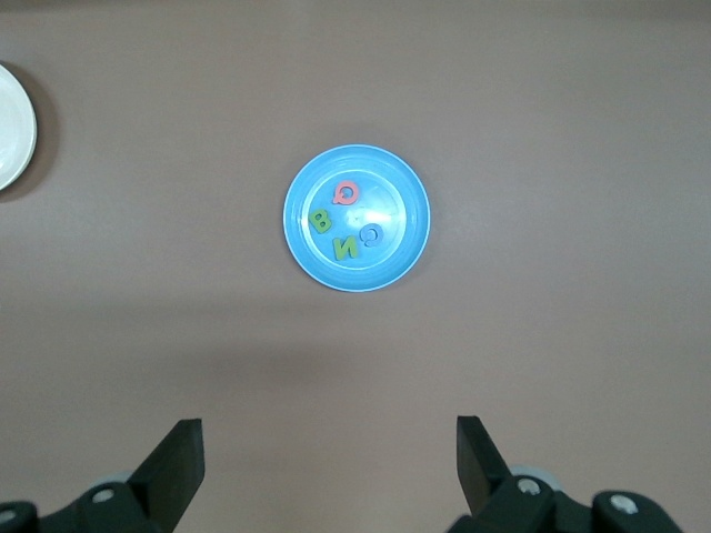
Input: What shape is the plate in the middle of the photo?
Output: Round
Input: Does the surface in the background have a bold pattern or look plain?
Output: It looks plain, with only soft shadows and faint reflections on it.
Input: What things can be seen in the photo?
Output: A plate with four small letter pieces on it, part of a white round object at the left edge, and the black fingers of a gripper, all over a plain greyish-beige surface.
Input: What depth would a depth sensor at the camera report for point (78, 233)?
Output: Approx. 60.6 cm
Input: Would point (321, 313) be more than 100 cm from the camera in this shot? (Y/N)
Output: N
Input: Where along the depth axis is the blue plate at (404, 183), counting from the camera?
Output: Approx. 58.6 cm
